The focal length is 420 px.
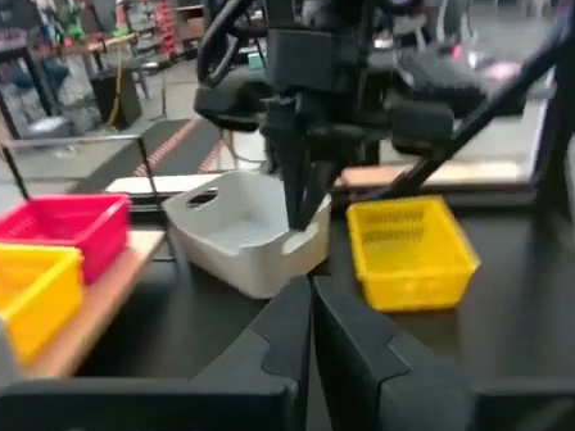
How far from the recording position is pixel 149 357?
0.42 m

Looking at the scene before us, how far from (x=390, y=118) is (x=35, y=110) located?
488.2cm

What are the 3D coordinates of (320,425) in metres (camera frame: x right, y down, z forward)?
(0.027, 0.172, 0.338)

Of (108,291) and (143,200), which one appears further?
(143,200)

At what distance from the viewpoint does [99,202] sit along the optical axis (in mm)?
521

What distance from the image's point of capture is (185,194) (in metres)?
0.59

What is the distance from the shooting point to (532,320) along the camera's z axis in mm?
417

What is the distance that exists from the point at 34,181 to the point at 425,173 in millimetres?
3355

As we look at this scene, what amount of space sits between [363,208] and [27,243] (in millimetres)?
424

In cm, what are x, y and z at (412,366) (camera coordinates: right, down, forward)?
(1.8, 2.2, 6.1)

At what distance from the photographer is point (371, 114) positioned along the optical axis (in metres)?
0.30

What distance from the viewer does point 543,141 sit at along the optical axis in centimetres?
57.8

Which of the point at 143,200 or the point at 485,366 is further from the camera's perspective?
the point at 143,200

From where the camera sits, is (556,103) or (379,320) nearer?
(379,320)

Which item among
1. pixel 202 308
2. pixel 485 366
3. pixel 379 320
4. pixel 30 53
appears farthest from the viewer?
pixel 30 53

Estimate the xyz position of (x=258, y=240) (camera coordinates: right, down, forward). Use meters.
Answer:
(-0.042, 0.036, 0.598)

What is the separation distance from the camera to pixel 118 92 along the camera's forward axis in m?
4.10

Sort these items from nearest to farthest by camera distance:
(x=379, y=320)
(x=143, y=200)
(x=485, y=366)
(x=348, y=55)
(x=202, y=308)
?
(x=379, y=320), (x=348, y=55), (x=485, y=366), (x=202, y=308), (x=143, y=200)

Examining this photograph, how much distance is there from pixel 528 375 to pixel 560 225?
0.906 ft

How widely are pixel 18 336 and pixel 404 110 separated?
0.37 meters

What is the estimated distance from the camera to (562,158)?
0.55 metres

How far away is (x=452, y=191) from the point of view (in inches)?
24.61

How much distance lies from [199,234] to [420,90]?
582 millimetres
